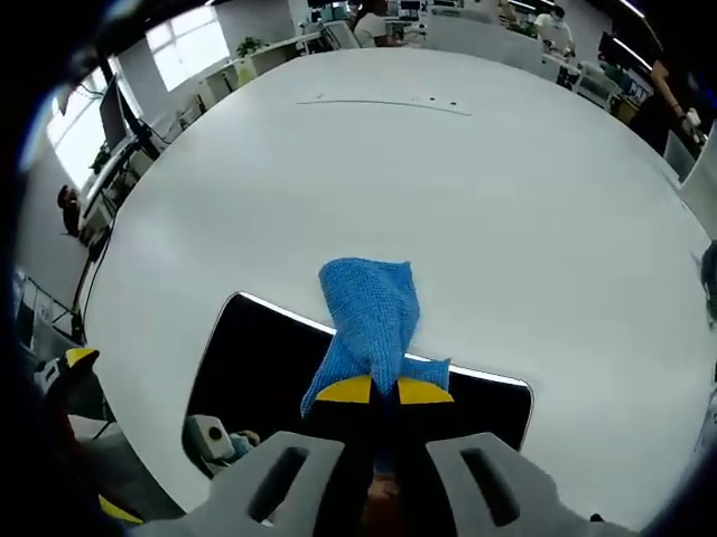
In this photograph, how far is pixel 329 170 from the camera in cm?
22.1

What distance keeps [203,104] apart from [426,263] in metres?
5.218

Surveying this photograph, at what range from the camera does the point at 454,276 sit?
0.160 meters

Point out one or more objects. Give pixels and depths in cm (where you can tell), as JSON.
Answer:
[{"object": "dark rectangular mirror", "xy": [264, 369]}, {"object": "blue cleaning cloth", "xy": [373, 314], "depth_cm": 11.3}]

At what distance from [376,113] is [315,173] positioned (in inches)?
5.74

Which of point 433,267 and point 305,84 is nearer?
point 433,267

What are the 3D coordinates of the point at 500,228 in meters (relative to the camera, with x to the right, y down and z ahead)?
(0.108, -0.037, 0.175)

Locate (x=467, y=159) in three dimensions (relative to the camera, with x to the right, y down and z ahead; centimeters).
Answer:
(10.2, -12.1, 21.6)

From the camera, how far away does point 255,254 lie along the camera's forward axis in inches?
7.25

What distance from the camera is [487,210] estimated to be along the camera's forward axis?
18.4 centimetres

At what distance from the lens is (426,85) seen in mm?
321

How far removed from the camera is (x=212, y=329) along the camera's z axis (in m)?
0.157

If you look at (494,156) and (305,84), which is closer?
(494,156)

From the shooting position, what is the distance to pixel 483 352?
13.5 centimetres

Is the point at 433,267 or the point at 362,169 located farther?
the point at 362,169

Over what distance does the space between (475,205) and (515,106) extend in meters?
0.314

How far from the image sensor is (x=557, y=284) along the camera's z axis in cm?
14.8

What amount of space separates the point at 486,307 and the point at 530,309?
0.123ft
